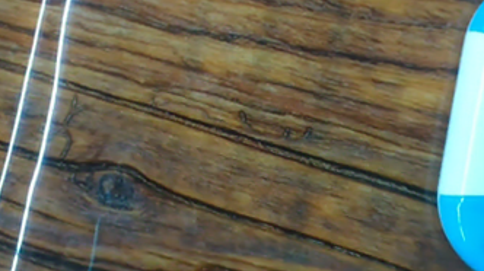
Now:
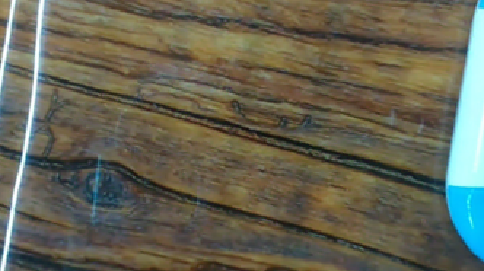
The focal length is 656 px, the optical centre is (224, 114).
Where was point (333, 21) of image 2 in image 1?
[335, 40]
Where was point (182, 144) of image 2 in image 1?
[191, 151]
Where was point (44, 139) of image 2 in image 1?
[62, 141]
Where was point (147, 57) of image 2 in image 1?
[162, 68]
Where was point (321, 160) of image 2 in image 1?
[321, 170]
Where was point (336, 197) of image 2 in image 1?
[334, 205]
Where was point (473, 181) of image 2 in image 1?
[462, 190]
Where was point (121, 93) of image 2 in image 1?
[137, 101]
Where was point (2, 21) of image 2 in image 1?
[29, 30]
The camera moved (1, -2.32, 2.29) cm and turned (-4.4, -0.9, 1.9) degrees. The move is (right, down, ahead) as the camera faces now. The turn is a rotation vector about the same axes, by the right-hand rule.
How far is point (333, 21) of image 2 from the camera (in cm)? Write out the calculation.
In image 1: (335, 40)
Lens distortion: small
Without the rotation = (335, 40) rotated by (4.4, 0.9, -1.9) degrees = (344, -16)
Parallax in y = -16 - 21 = -37 px
Pixels from centre = -16 - 114 = -130 px
Depth = (focal length · move down - pixels from centre · move ahead) / parallax = (656 · (-2.32) - (-130) · 2.29) / (-37) = (-1521.92 - (-297.7)) / (-37) = -1224.22 / (-37) = 33.1 cm
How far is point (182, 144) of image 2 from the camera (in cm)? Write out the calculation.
In image 1: (191, 151)
Lens distortion: small
Without the rotation = (191, 151) rotated by (4.4, 0.9, -1.9) degrees = (202, 101)
Parallax in y = 101 - 144 = -43 px
Pixels from centre = 101 - 114 = -13 px
Depth = (focal length · move down - pixels from centre · move ahead) / parallax = (656 · (-2.32) - (-13) · 2.29) / (-43) = (-1521.92 - (-29.77)) / (-43) = -1492.15 / (-43) = 34.7 cm
